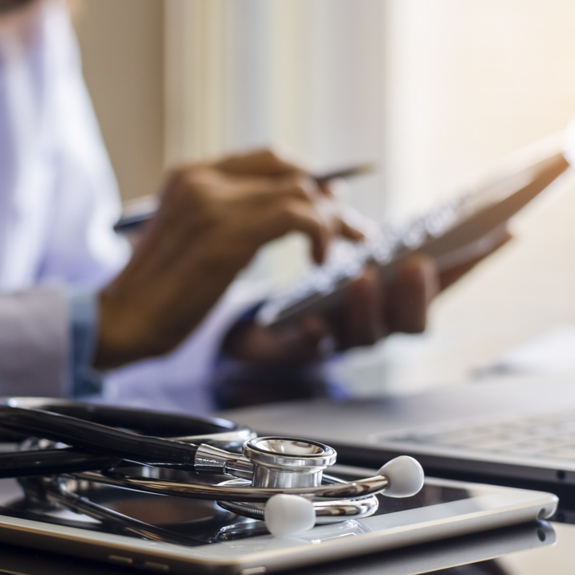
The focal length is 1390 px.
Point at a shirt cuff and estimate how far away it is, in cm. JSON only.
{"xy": [83, 344], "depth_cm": 94.9}
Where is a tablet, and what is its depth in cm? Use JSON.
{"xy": [210, 524], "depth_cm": 50.0}
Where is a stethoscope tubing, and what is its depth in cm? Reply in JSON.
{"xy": [58, 430], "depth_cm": 53.7}
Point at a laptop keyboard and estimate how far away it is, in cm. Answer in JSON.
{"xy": [532, 434], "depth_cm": 70.6}
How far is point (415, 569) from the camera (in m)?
0.496
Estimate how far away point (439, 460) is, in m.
0.645
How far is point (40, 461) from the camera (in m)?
0.542
